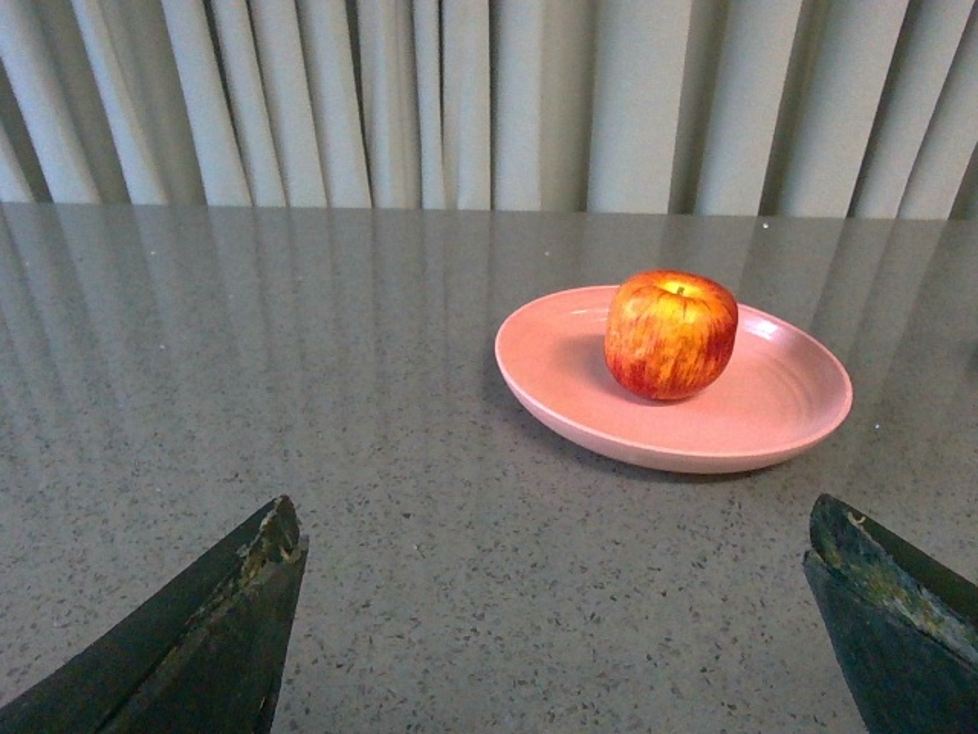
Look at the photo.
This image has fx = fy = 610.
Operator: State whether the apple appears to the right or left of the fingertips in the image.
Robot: right
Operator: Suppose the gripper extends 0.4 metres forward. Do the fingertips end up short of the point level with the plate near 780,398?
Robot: nope
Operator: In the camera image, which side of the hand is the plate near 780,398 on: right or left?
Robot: right
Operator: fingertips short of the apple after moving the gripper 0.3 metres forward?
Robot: nope
